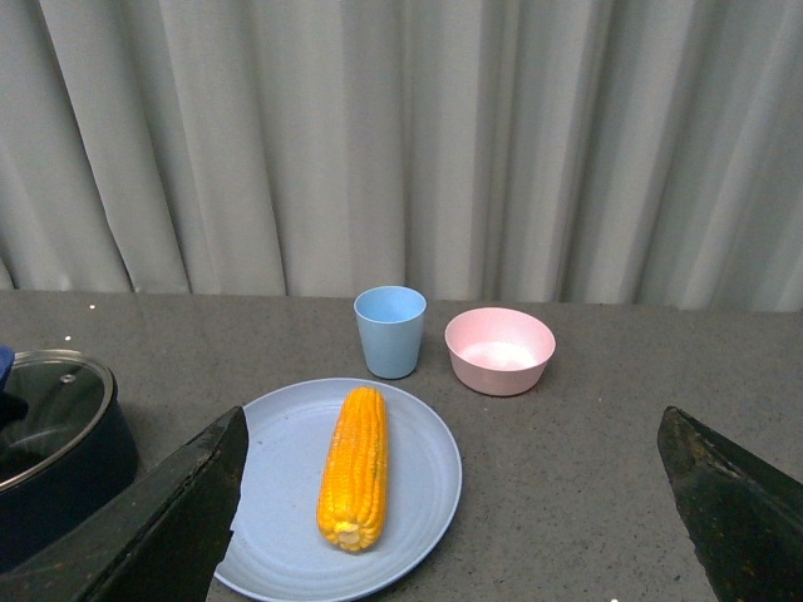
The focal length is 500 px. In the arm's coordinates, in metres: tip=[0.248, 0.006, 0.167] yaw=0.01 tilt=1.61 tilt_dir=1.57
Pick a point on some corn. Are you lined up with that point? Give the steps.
Corn: pixel (354, 465)
Where the gripper would land, going straight down: below the picture
Offset right in the picture ~ -0.050 m
Offset up in the picture ~ 0.207 m
Picture right, in the arm's axes = (cos(yaw), sin(yaw)) = (cos(0.01), sin(0.01)) = (1.000, 0.010)
Picture up, in the arm's axes = (-sin(yaw), cos(yaw)) = (-0.010, 1.000)
Move = offset right * picture right + offset up * picture up = -0.050 * (1.000, 0.010) + 0.207 * (-0.010, 1.000) = (-0.052, 0.206) m
New position = tip + move = (0.248, 0.006) + (-0.052, 0.206) = (0.196, 0.212) m
Length of the move = sqrt((-0.052)**2 + 0.206**2) = 0.212 m
Lined up (within 0.02 m)? 0.212 >= 0.02, so no
